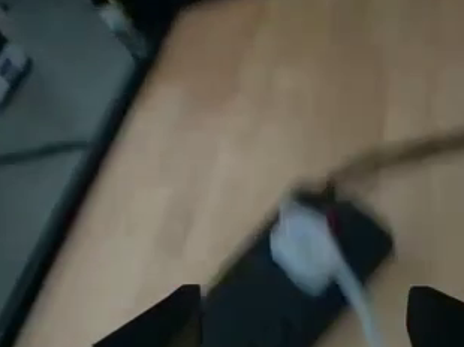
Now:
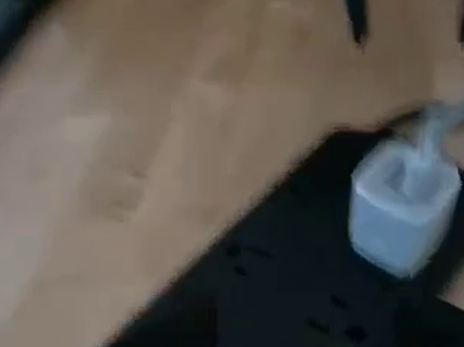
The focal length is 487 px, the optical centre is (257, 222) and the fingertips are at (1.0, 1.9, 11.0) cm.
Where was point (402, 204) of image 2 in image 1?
[296, 254]
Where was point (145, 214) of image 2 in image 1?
[190, 252]
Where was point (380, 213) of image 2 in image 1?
[287, 259]
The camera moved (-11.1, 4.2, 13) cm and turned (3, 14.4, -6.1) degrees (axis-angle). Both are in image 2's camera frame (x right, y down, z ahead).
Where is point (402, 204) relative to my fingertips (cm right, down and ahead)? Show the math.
Same point in image 1: (296, 254)
Lens distortion: small
Corrected for the turn = (296, 254) rotated by (-3, -14.4, 6.1) degrees = (168, 278)
Parallax in x = 168 - 402 = -234 px
Pixels from centre = 168 - 257 = -89 px
Depth = (focal length × move right - pixels from centre × move ahead) / parallax = (487 × (-11.1) - (-89) × 13) / (-234) = (-5405.7 - (-1157)) / (-234) = -4248.7 / (-234) = 18.2 cm
Right of the camera = (x - centre x) × depth / focal length = (402 - 257) × 18.2 / 487 = 5.4 cm
Down from the camera = (y - centre y) × depth / focal length = (204 - 222) × 18.2 / 487 = -0.7 cm
From the fingertips = (right, down, depth) - fingertips = (5.4, -0.7, 18.2) - (1.0, 1.9, 11.0) = (4.4, -2.6, 7.2) cm
Between the fingers? no
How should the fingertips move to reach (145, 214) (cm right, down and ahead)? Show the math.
Same point in image 1: (190, 252)
Lens distortion: small
Corrected for the turn = (190, 252) rotated by (-3, -14.4, 6.1) degrees = (53, 266)
Parallax in x = 53 - 145 = -92 px
Pixels from centre = 53 - 257 = -204 px
Depth = (focal length × move right - pixels from centre × move ahead) / parallax = (487 × (-11.1) - (-204) × 13) / (-92) = (-5405.7 - (-2652)) / (-92) = -2753.7 / (-92) = 29.9 cm
Right of the camera = (x - centre x) × depth / focal length = (145 - 257) × 29.9 / 487 = -6.9 cm
Down from the camera = (y - centre y) × depth / focal length = (214 - 222) × 29.9 / 487 = -0.5 cm
From the fingertips = (right, down, depth) - fingertips = (-6.9, -0.5, 29.9) - (1.0, 1.9, 11.0) = (-7.9, -2.4, 18.9) cm
Between the fingers? no
